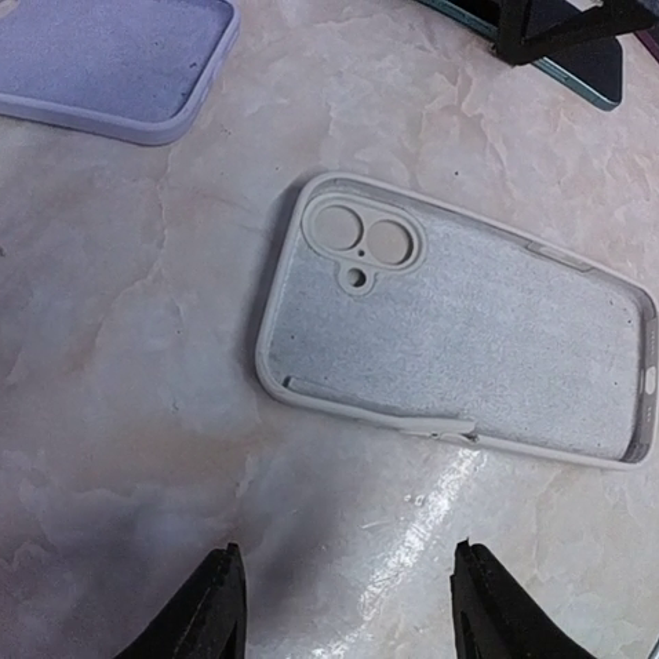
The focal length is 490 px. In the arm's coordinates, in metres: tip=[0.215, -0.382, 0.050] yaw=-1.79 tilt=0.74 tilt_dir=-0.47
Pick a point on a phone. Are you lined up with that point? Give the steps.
Phone: at (586, 69)
Going straight down, the gripper lands at: (315, 537)
Gap right in the picture ≈ 0.139 m
Gap up in the picture ≈ 0.203 m
Picture right, in the arm's axes = (cos(yaw), sin(yaw)) = (cos(-1.79), sin(-1.79)) = (-0.217, -0.976)
Picture up, in the arm's axes = (-sin(yaw), cos(yaw)) = (0.976, -0.217)
Move = gap right * picture right + gap up * picture up = 0.139 * (-0.217, -0.976) + 0.203 * (0.976, -0.217) = (0.168, -0.180) m
Goal = tip + move = (0.215, -0.382) + (0.168, -0.180) = (0.383, -0.562) m
Distance to move = sqrt(0.168^2 + (-0.180)^2) = 0.246 m
Lined up (within 0.02 m)? 0.246 >= 0.02, so no
